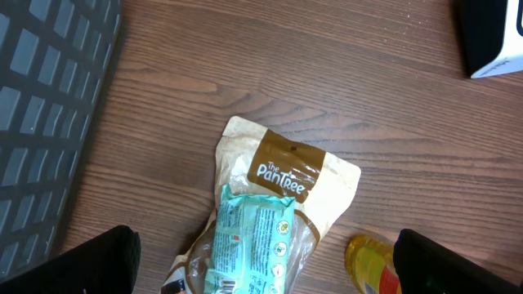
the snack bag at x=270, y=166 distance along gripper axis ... 16.4 centimetres
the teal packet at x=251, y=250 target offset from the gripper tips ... 1.0 centimetres to the left; 11.8 centimetres down; 10.6 centimetres forward
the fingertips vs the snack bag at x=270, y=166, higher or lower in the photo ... lower
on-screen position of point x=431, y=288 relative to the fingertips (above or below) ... below
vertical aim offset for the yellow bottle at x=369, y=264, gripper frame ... 14.0 centimetres down
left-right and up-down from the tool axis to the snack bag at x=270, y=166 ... 0.8 centimetres to the right; 6.4 centimetres down
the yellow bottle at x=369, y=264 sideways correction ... 10.4 centimetres to the right
